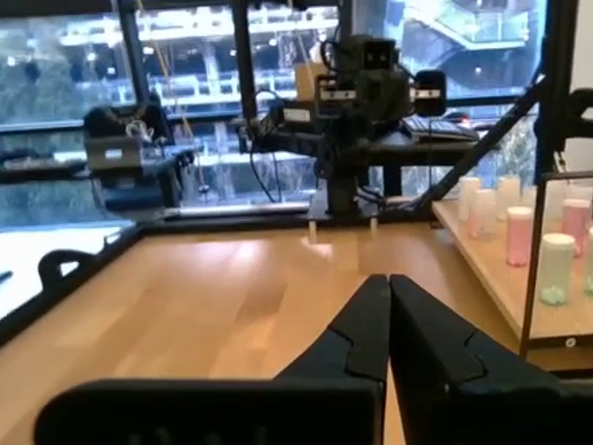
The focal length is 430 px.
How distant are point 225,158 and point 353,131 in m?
2.666

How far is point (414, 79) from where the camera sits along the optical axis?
60.2 cm

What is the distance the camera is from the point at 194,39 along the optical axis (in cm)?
327.6

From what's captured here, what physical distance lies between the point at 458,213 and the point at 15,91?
151.75 inches

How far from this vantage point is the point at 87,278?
65.6 centimetres

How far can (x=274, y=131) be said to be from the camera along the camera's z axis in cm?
88.9

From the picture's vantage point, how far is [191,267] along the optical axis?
66.7 cm

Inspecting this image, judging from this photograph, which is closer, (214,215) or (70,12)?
(214,215)

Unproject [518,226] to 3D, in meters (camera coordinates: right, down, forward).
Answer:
(0.237, 0.004, 0.436)

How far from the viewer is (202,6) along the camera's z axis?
325.9cm

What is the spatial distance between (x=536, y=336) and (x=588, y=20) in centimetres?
309.4

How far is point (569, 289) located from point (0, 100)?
13.557 ft

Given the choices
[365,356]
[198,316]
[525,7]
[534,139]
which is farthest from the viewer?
[525,7]

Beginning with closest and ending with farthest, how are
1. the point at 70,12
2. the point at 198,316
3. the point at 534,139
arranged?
the point at 198,316, the point at 534,139, the point at 70,12

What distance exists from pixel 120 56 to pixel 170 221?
3.002m

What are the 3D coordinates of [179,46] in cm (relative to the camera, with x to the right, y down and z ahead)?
(-85.2, -130.3, 330.5)

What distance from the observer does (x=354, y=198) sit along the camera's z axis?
78.0 centimetres

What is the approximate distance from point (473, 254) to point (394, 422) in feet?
0.798

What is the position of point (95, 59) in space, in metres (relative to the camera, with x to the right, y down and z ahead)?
(-1.484, -1.216, 3.406)

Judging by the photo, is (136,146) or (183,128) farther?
(183,128)

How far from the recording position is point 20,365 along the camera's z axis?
0.467m

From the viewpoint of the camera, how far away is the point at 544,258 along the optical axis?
36.6 centimetres
